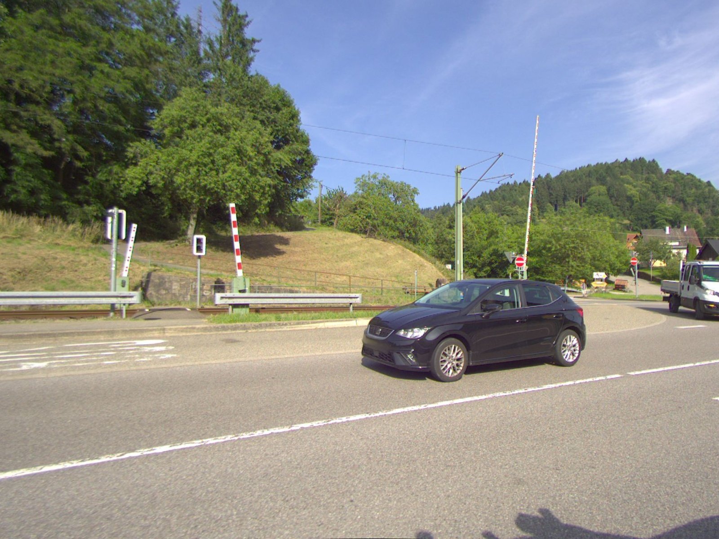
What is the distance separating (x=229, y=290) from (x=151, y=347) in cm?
1350

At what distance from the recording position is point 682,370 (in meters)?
6.87

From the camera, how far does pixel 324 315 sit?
12.6 metres

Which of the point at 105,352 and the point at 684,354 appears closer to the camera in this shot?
the point at 105,352

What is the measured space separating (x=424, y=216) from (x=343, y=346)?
56046 millimetres

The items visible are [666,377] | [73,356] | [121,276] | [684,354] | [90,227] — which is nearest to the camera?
[666,377]

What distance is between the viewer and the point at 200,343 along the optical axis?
29.1 feet

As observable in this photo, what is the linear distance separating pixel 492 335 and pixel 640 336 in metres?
6.53

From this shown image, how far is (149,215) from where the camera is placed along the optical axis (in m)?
33.2

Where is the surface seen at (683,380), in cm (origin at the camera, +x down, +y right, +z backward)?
(155, 472, -625)

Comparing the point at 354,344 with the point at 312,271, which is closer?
the point at 354,344

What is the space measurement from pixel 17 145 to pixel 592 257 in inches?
2649

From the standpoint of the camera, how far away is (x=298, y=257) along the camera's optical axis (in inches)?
1217

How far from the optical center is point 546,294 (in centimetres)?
742

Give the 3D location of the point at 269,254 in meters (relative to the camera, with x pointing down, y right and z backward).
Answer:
(-0.98, -6.00, -29.86)

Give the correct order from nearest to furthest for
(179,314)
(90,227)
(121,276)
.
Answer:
(179,314)
(121,276)
(90,227)

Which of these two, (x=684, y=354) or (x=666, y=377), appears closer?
(x=666, y=377)

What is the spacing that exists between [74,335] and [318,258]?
22968mm

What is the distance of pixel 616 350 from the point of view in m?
8.77

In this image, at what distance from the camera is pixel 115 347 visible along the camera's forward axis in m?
8.28

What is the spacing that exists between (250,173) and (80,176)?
15.6 m

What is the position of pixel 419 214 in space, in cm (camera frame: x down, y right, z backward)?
(-738, 854, -6215)

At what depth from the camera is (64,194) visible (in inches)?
1055
